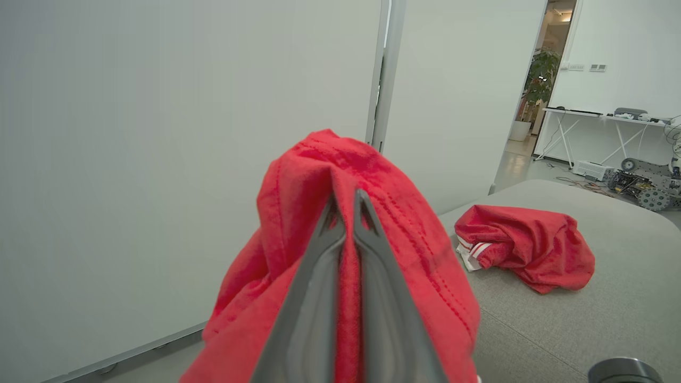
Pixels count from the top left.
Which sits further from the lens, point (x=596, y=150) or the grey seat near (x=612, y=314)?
Point (x=596, y=150)
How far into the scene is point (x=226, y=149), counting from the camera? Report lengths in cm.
~52.2 cm
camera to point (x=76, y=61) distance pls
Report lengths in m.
~0.343 m
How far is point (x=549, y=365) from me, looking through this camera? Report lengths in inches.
~13.3 in
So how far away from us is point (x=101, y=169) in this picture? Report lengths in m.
~0.406 m
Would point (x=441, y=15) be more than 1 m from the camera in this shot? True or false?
False
